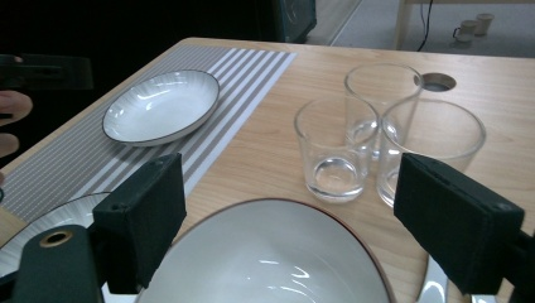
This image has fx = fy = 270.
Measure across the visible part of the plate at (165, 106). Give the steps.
Real size ≈ 17.5 cm
Opposite edges: (104, 132), (218, 87)
Size in pixels = √((218 - 104)² + (132 - 87)²) = 123 px
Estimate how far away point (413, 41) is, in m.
1.745
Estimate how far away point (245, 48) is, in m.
0.568
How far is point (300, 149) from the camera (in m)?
0.253
